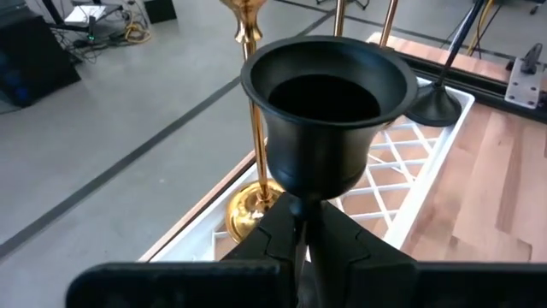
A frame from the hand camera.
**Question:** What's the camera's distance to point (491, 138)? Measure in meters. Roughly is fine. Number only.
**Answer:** 0.5

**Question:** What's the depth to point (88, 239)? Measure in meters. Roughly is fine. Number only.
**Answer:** 1.3

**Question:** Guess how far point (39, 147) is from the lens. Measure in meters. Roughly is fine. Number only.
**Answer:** 1.7

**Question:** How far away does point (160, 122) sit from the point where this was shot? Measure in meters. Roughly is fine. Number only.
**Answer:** 1.8

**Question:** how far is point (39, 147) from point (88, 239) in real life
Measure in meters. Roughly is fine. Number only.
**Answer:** 0.8

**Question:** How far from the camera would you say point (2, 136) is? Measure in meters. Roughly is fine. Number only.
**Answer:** 1.8

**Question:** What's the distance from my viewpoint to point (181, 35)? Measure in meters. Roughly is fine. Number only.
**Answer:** 2.7

